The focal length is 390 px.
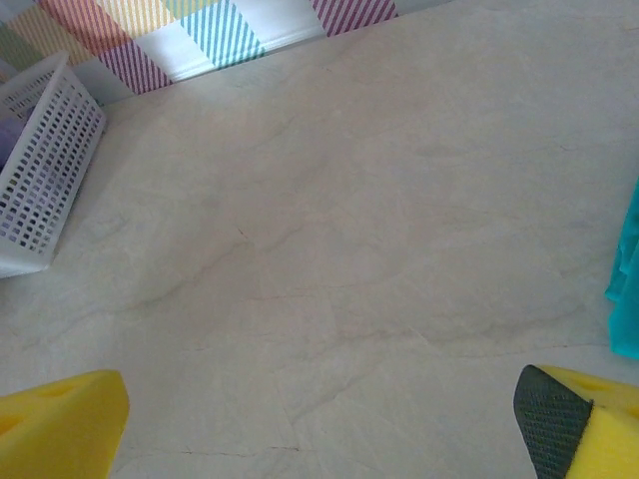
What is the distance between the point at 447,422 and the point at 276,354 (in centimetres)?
13.3

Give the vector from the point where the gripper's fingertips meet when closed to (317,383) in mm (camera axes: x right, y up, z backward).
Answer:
(0, -67, -187)

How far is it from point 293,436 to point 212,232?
0.706 feet

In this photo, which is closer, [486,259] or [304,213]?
[486,259]

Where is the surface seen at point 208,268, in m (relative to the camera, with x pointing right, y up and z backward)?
(-0.104, -0.027, -0.382)

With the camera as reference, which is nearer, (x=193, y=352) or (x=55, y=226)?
(x=193, y=352)

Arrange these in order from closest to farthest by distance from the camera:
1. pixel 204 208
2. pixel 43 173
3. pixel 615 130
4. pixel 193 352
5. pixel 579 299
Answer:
1. pixel 579 299
2. pixel 615 130
3. pixel 193 352
4. pixel 204 208
5. pixel 43 173

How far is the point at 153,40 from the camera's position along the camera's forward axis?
0.527 meters

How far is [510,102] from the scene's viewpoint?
305mm

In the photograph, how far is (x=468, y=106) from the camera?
1.057 ft

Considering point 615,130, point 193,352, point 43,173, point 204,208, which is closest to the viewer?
point 615,130

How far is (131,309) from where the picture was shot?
40.8cm

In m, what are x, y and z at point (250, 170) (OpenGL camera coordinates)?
(-0.069, 0.075, -0.417)

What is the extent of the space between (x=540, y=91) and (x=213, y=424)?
1.182 ft

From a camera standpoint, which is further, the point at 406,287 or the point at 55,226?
the point at 55,226

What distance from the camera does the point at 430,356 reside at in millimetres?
252

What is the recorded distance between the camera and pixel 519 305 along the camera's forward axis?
0.789 feet

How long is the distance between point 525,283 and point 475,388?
0.072 meters

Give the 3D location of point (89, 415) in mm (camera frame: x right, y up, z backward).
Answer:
(-47, -36, -80)

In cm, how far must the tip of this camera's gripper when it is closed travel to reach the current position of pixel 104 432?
4.9

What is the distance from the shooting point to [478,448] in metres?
0.218

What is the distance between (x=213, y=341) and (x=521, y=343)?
0.783ft

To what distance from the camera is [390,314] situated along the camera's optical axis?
27.6 cm

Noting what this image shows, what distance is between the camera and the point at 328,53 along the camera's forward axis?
441 mm

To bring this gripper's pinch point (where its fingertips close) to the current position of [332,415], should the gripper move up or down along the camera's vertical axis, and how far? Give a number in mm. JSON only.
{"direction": "down", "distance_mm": 83}

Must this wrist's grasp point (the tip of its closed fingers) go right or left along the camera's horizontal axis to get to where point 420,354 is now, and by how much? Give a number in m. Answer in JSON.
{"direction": "right", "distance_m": 0.068}

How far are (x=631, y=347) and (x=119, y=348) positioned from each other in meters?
0.409
